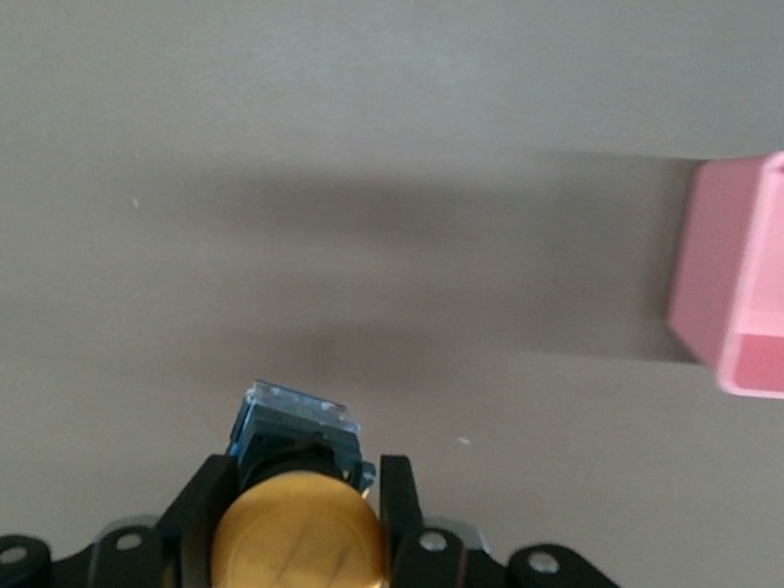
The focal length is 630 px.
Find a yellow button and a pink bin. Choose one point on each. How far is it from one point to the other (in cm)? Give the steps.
Yellow button: at (298, 569), depth ≈ 13.5 cm
Pink bin: at (770, 277), depth ≈ 33.8 cm
Offset across the image ≈ 24.7 cm
Depth offset = 33.8 - 13.5 = 20.3 cm
Total distance = sqrt(offset across the image^2 + depth offset^2) = sqrt(24.7^2 + 20.3^2) = 32.0 cm
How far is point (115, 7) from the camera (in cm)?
31.9
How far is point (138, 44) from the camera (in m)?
0.323
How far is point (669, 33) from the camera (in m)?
0.314
